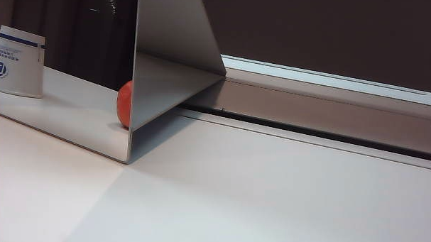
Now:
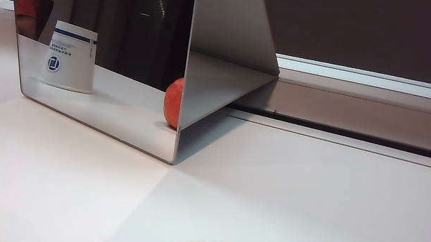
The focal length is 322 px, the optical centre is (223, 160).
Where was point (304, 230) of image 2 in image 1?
[251, 215]
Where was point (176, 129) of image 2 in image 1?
[128, 130]
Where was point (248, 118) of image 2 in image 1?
[198, 117]
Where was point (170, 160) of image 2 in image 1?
[125, 159]
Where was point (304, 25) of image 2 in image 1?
[247, 28]
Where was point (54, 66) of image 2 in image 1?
[1, 72]
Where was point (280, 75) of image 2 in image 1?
[228, 75]
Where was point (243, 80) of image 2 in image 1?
[193, 80]
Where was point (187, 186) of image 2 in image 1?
[142, 183]
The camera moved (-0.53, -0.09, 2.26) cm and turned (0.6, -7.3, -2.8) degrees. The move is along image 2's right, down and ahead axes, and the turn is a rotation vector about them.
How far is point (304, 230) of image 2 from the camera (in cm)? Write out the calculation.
In image 1: (251, 215)
Lens distortion: small
Without the rotation = (251, 215) rotated by (-0.6, 7.3, 2.8) degrees = (290, 222)
Parallax in x = 290 - 304 = -14 px
Pixels from centre = 290 - 223 = 67 px
Depth = (focal length × move right - pixels from centre × move ahead) / parallax = (322 × (-0.53) - 67 × 2.26) / (-14) = (-170.66 - 151.42) / (-14) = -322.08 / (-14) = 23.0 cm
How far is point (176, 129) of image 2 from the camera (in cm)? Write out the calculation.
In image 1: (128, 130)
Lens distortion: small
Without the rotation = (128, 130) rotated by (-0.6, 7.3, 2.8) degrees = (173, 131)
Parallax in x = 173 - 176 = -3 px, too small to triangulate
Depth ≈ 25.7 cm
